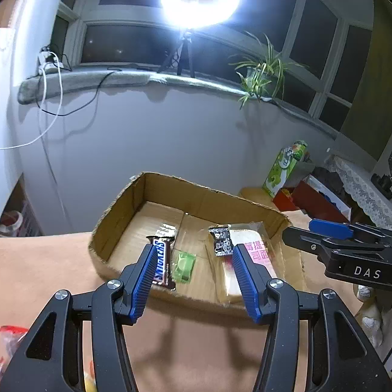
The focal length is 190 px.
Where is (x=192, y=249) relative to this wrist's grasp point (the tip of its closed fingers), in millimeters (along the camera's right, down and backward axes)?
(-5, 41, -139)

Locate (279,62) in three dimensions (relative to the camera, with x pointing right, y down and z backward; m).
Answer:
(0.313, -0.506, -0.509)

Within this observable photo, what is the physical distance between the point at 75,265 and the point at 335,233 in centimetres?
32.6

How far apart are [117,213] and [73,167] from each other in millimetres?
463

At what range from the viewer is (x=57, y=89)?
0.353 meters

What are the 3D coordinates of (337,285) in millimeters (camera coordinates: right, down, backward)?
(292, 182, -263)

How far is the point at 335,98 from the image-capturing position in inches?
55.43

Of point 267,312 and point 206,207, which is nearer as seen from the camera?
point 267,312

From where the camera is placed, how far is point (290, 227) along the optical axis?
15.2 cm

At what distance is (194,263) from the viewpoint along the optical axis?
0.820 feet

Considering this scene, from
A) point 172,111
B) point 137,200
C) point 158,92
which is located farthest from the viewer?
point 172,111

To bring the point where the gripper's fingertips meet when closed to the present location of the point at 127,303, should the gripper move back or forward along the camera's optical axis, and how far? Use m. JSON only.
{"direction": "back", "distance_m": 0.063}

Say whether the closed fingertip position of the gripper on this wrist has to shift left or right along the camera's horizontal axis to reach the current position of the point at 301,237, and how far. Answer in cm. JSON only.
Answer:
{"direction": "right", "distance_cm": 9.3}

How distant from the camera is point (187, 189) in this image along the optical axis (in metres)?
0.296

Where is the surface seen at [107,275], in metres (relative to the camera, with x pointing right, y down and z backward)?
(-0.103, 0.092, -0.184)

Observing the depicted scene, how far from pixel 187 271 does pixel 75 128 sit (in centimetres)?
53.6

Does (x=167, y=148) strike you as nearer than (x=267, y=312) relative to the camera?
No

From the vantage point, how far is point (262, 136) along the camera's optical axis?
74.2 centimetres

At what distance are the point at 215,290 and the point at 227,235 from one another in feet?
0.246

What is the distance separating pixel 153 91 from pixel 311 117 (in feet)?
6.492

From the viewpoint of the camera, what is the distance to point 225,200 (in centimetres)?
29.7

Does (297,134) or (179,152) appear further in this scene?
(297,134)

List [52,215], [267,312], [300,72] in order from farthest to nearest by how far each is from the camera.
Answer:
[300,72] > [52,215] > [267,312]

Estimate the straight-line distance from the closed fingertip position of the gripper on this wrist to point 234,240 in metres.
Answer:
0.129

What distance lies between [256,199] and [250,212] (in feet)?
2.023

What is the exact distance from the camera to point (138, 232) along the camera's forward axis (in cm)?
26.5

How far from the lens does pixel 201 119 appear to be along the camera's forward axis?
0.604 meters
